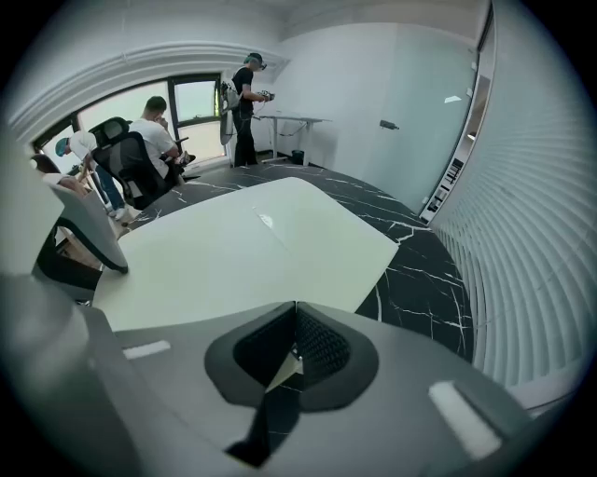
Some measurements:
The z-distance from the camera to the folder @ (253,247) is 8.5 inches.
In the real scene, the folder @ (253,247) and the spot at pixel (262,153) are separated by 129.2 inches, point to point.
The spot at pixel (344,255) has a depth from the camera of 8.5 inches.
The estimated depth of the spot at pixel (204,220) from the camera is 9.9 inches.
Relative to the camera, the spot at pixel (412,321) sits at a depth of 5.3 inches.
